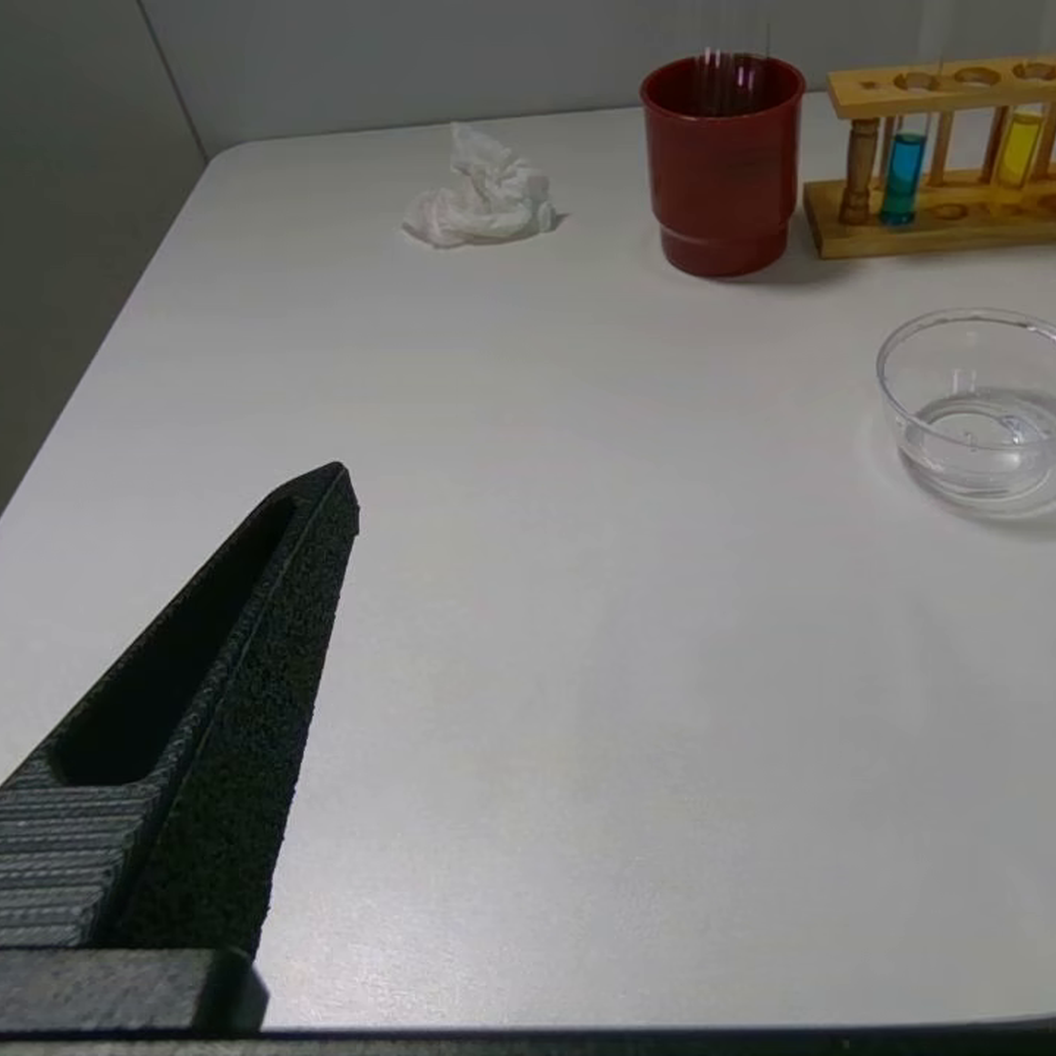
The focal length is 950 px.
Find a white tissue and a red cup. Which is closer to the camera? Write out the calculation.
White tissue: at (489, 210), depth ≈ 54.6 cm
Red cup: at (723, 159), depth ≈ 45.1 cm
Compare the depths: 45.1 < 54.6
Closer to the camera: red cup
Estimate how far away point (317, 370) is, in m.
0.47
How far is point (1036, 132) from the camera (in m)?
0.48
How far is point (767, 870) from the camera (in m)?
0.28
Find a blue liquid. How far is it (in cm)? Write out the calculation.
Location: (905, 148)
Edges: (895, 224), (909, 132)
Size in pixels = √((909 - 895)² + (224 - 132)²) = 93 px
True size ≈ 4.6 cm
Depth = focal length · true size / size in pixels = 950 · 4.6 / 93 = 47.0 cm
